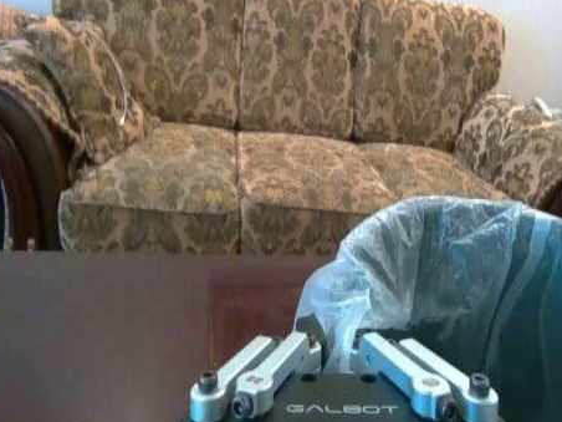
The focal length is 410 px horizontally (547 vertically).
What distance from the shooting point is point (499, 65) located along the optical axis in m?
1.851

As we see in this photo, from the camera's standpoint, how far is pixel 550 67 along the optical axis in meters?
2.262

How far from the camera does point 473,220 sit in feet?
1.013

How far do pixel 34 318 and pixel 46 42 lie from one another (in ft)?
2.647

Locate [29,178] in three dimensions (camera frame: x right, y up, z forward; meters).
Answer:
(-0.716, 0.071, 1.190)

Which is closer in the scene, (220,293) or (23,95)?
(220,293)

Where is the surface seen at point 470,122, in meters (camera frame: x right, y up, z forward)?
(0.902, 0.317, 1.851)

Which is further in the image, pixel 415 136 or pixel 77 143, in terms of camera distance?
pixel 415 136

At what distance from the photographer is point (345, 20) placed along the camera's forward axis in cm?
175.6

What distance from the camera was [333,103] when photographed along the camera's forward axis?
1.788 m

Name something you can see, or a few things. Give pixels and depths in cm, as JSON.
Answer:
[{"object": "plastic bag", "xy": [403, 265], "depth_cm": 30.1}]

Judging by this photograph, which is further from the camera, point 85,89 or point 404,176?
point 404,176

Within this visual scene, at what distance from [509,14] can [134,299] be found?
2.240 metres

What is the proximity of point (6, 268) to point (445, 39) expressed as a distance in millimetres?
1764

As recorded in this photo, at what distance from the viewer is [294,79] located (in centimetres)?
174.6

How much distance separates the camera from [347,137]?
5.968ft

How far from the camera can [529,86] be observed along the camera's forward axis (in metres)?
2.278

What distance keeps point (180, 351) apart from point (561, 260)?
22.14 inches
